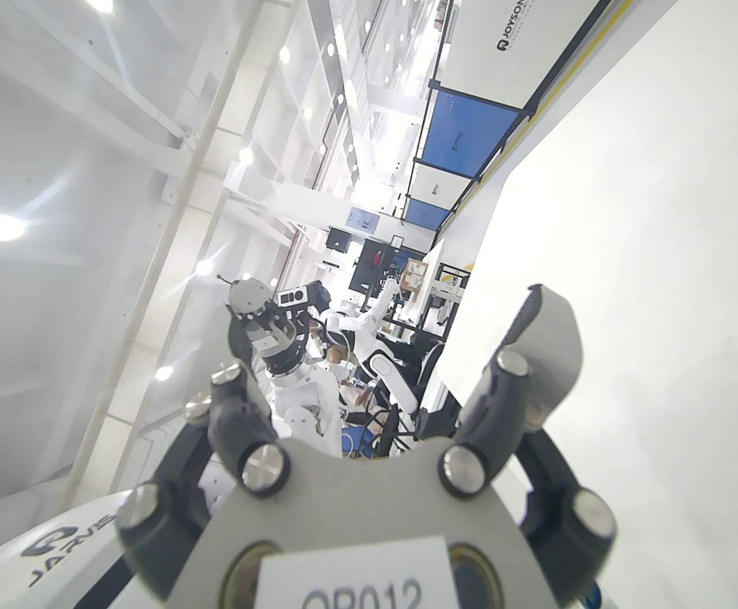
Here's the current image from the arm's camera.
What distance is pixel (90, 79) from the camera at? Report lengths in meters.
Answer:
3.28
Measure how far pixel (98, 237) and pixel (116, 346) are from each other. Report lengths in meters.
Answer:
2.11
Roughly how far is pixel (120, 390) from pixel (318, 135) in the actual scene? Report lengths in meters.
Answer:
7.33
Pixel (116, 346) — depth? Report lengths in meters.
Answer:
4.73
